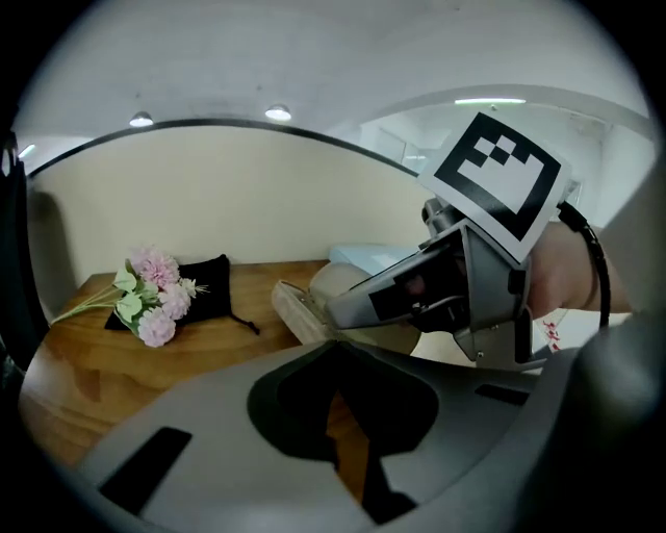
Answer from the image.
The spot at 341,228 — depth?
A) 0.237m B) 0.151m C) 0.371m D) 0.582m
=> C
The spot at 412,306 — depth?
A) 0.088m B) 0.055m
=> A
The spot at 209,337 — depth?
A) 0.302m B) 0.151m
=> B
